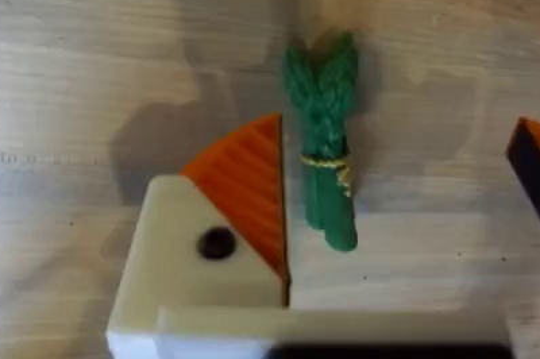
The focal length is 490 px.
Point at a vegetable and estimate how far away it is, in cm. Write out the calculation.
Pixel: (321, 145)
Endpoints: (320, 37), (320, 230)
Apparent span = 230 - 37 = 193 px
Physical span ~ 9.1 cm
Distance = focal length * physical span / apparent span = 490 * 9.1 / 193 = 23.1 cm
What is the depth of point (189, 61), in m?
0.211
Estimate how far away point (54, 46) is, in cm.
19.3
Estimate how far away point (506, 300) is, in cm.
33.0
